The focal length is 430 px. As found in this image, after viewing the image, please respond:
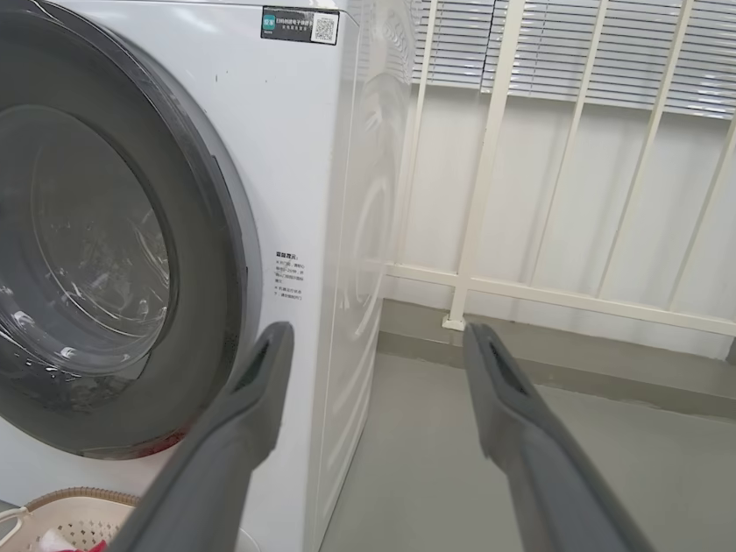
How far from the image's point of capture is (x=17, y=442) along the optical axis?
1.896ft

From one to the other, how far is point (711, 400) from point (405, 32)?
1204 millimetres

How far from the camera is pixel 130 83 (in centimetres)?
34.3

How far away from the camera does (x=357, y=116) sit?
41.2 centimetres

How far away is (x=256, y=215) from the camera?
15.78 inches

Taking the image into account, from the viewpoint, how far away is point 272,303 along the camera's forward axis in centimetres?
42.5

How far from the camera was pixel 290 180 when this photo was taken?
383mm

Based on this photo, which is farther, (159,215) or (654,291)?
(654,291)

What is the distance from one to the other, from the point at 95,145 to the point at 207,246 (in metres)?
0.191

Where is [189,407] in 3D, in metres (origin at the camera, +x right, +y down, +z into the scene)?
(-0.179, 0.132, 0.430)

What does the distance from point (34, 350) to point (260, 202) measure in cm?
37.2

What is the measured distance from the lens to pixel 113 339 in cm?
52.8

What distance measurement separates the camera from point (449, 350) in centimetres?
116.5

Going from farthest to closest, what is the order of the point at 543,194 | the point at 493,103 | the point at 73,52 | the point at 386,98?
the point at 543,194, the point at 493,103, the point at 386,98, the point at 73,52

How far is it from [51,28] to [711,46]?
1.317m

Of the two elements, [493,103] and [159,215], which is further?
[493,103]

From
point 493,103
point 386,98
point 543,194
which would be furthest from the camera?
point 543,194

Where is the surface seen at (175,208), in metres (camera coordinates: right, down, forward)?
(-0.173, -0.060, 0.382)

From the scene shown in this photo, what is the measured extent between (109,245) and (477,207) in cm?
86.3

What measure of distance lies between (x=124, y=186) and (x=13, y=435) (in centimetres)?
41.2

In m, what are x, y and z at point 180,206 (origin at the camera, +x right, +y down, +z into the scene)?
(-0.167, -0.062, 0.376)

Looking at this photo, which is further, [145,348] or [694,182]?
[694,182]

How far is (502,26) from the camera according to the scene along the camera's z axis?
103.2 centimetres
